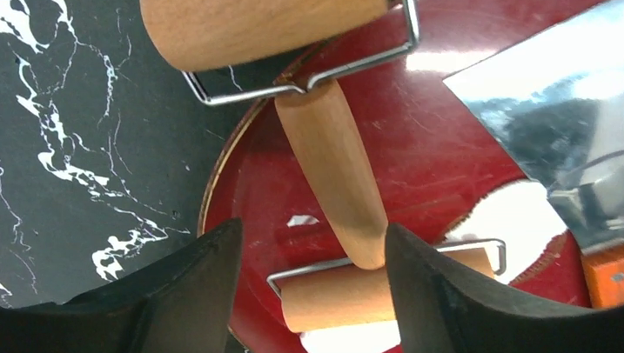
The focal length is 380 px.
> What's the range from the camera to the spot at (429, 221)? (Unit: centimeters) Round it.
19
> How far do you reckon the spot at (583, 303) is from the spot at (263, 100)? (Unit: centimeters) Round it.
23
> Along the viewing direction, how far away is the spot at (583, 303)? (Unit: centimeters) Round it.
22
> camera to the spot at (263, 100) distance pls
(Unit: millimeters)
133
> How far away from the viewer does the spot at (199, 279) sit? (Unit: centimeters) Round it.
10
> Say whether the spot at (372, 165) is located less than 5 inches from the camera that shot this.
no
